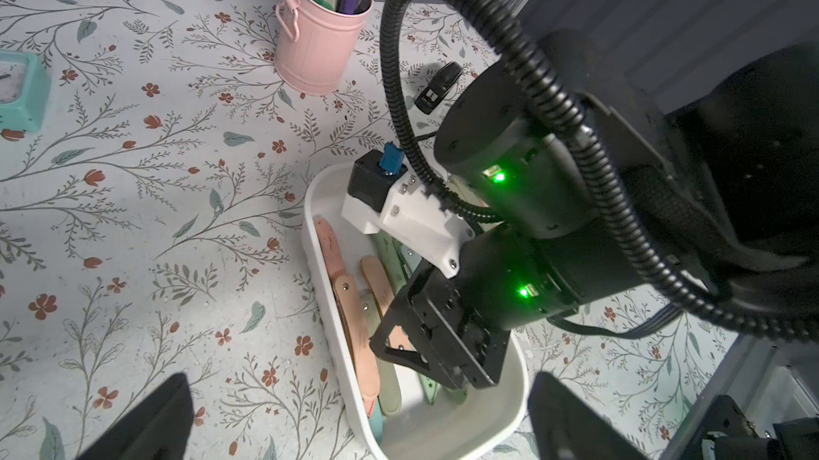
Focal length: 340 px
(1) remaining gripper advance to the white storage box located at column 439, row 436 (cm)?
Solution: 11.1 cm
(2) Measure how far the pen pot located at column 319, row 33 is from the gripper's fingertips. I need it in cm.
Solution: 35.2 cm
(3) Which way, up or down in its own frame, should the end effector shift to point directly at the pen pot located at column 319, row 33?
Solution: up
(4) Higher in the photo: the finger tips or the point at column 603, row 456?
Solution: the finger tips
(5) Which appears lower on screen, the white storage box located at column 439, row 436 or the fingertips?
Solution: the white storage box located at column 439, row 436
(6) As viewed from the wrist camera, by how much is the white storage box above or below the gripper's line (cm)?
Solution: down by 21.5 cm
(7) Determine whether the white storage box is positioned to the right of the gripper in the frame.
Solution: yes
